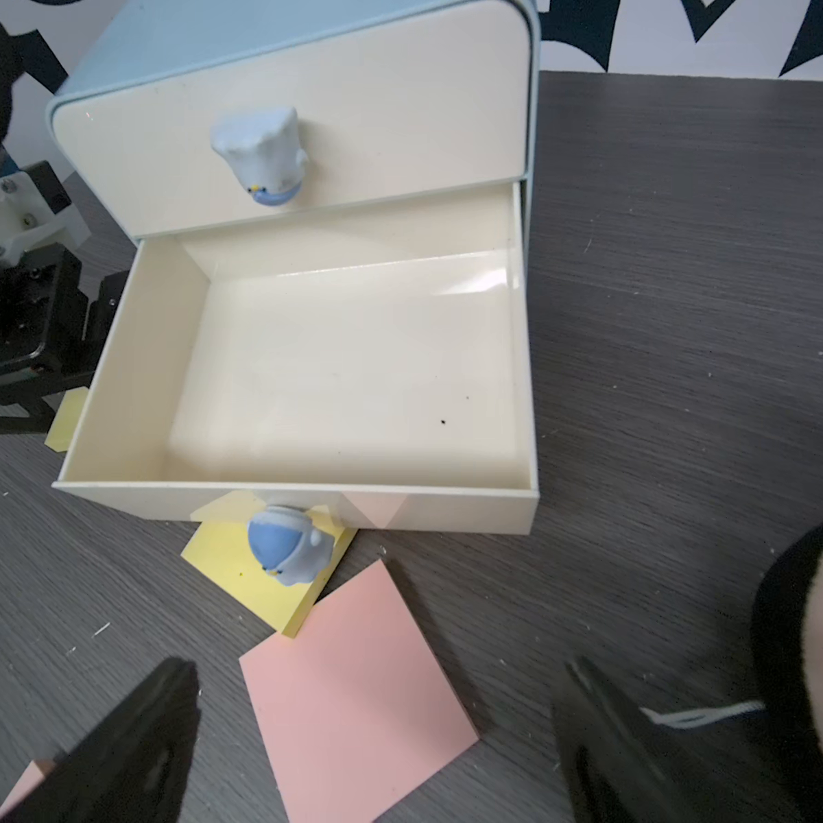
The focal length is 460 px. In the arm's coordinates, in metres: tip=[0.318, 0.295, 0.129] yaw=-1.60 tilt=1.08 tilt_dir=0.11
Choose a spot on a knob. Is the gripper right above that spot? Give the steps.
Knob: at (286, 549)
Where the gripper would land: (454, 713)
Offset right in the picture ~ -0.044 m
Offset up in the picture ~ 0.042 m
Picture right, in the arm's axes = (cos(yaw), sin(yaw)) = (cos(-1.60), sin(-1.60)) = (-0.029, -1.000)
Picture up, in the arm's axes = (-sin(yaw), cos(yaw)) = (1.000, -0.029)
Move = offset right * picture right + offset up * picture up = -0.044 * (-0.029, -1.000) + 0.042 * (1.000, -0.029) = (0.043, 0.043) m
New position = tip + move = (0.318, 0.295) + (0.043, 0.043) = (0.361, 0.338) m
Distance to move = sqrt(0.043**2 + 0.043**2) = 0.061 m
Lined up (within 0.02 m)? 0.061 >= 0.02, so no
